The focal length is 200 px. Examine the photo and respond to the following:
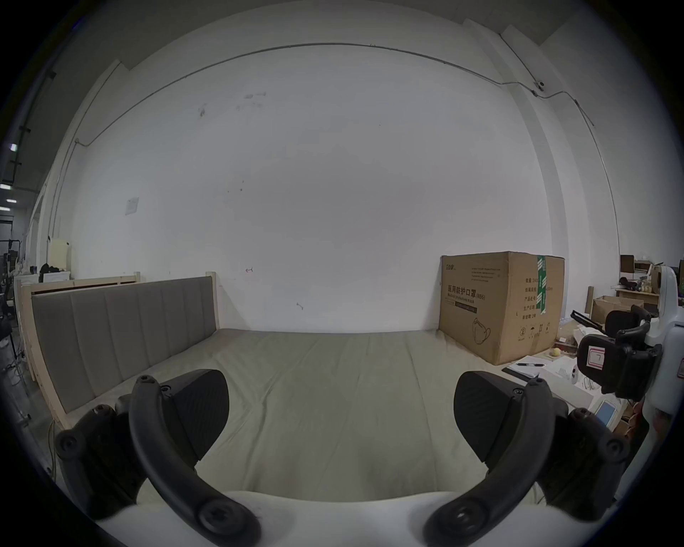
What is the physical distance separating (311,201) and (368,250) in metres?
0.472

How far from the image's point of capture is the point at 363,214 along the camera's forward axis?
1229mm

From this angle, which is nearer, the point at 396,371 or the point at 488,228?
the point at 396,371

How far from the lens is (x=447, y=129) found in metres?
1.204

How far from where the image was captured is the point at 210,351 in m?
0.815

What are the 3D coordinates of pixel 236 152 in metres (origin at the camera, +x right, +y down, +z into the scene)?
(-0.771, -0.887, 1.174)

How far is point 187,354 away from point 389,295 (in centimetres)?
119.0

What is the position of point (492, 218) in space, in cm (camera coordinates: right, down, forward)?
(115.3, -42.7, 124.2)

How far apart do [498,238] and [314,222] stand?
137.9cm

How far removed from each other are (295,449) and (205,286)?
1094 millimetres

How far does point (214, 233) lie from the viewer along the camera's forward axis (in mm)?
1191

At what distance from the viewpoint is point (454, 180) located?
1227mm

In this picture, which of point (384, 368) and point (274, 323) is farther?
point (274, 323)

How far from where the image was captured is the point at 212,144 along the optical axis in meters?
1.154

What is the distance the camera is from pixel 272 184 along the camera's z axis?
1.200 metres

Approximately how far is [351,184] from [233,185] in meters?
0.813

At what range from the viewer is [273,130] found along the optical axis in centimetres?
118.0

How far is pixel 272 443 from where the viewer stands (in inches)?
13.64

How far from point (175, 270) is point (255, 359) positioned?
1026 millimetres

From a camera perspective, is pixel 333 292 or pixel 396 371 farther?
pixel 333 292

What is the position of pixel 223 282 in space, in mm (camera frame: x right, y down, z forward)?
(-799, 58, 1207)
